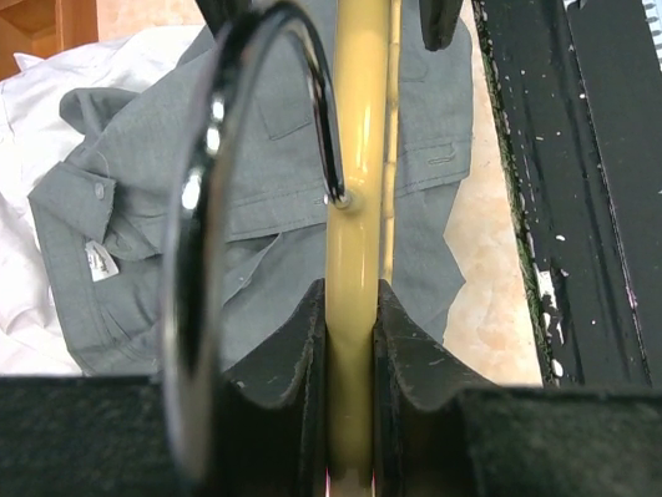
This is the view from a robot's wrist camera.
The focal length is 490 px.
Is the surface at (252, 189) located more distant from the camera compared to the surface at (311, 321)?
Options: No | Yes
Yes
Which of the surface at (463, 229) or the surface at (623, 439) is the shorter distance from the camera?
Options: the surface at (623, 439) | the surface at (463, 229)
the surface at (623, 439)
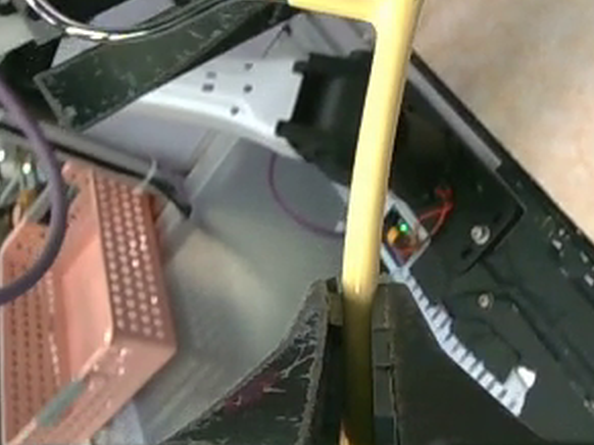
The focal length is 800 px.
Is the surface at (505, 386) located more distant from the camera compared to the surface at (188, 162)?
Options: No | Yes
No
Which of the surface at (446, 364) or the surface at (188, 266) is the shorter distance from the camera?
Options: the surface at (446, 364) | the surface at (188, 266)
the surface at (446, 364)
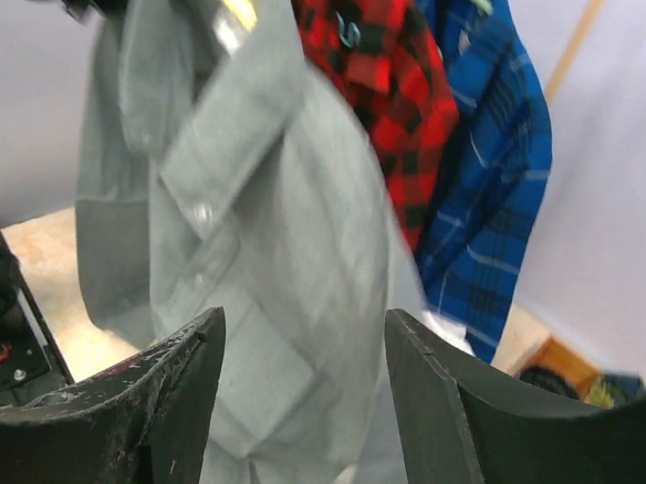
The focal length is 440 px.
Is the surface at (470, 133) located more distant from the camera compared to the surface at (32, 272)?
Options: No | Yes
No
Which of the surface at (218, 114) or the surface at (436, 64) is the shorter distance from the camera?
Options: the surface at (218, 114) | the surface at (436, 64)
the surface at (218, 114)
